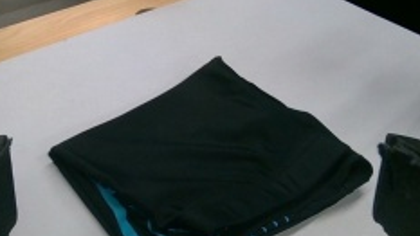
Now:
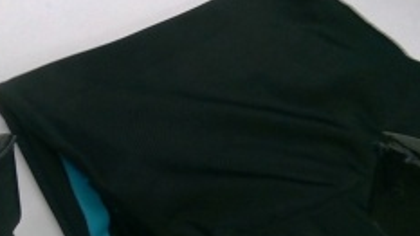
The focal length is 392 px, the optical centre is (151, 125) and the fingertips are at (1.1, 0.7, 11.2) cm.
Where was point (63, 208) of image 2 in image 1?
[99, 209]
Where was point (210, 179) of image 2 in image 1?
[179, 184]
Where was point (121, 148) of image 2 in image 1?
[129, 173]
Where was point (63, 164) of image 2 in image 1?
[97, 186]
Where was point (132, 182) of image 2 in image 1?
[137, 189]
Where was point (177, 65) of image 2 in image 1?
[156, 127]
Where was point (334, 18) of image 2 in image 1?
[244, 91]
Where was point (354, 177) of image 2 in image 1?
[261, 177]
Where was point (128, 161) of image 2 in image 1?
[133, 178]
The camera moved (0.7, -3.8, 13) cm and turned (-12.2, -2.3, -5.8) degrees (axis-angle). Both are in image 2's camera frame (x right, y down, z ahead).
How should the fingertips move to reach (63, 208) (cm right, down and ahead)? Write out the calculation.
Match in image 1: (99, 209)
Lens distortion: small
Without the rotation = (99, 209) rotated by (12.2, 2.3, 5.8) degrees = (112, 120)
Parallax in y = 120 − 208 = -88 px
Pixels from centre = 120 − 125 = -5 px
Depth = (focal length × move down − pixels from centre × move ahead) / parallax = (392 × (-3.8) − (-5) × 13) / (-88) = (-1489.6 − (-65)) / (-88) = -1424.6 / (-88) = 16.2 cm
Right of the camera = (x − centre x) × depth / focal length = (63 − 151) × 16.2 / 392 = -3.6 cm
Down from the camera = (y − centre y) × depth / focal length = (208 − 125) × 16.2 / 392 = 3.4 cm
Offset = (right, down, depth) − fingertips = (-3.6, 3.4, 16.2) − (1.1, 0.7, 11.2) = (-4.7, 2.7, 5.0) cm
Would closing now pinch that exact spot? no
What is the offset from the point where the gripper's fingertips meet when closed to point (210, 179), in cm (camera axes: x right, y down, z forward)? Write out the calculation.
Match in image 1: (179, 184)
Lens distortion: small
Without the rotation = (179, 184) rotated by (12.2, 2.3, 5.8) degrees = (193, 104)
Parallax in y = 104 − 179 = -75 px
Pixels from centre = 104 − 125 = -21 px
Depth = (focal length × move down − pixels from centre × move ahead) / parallax = (392 × (-3.8) − (-21) × 13) / (-75) = (-1489.6 − (-273)) / (-75) = -1216.6 / (-75) = 16.2 cm
Right of the camera = (x − centre x) × depth / focal length = (210 − 151) × 16.2 / 392 = 2.4 cm
Down from the camera = (y − centre y) × depth / focal length = (179 − 125) × 16.2 / 392 = 2.2 cm
Offset = (right, down, depth) − fingertips = (2.4, 2.2, 16.2) − (1.1, 0.7, 11.2) = (1.3, 1.5, 5.0) cm
Would closing now pinch that exact spot? no
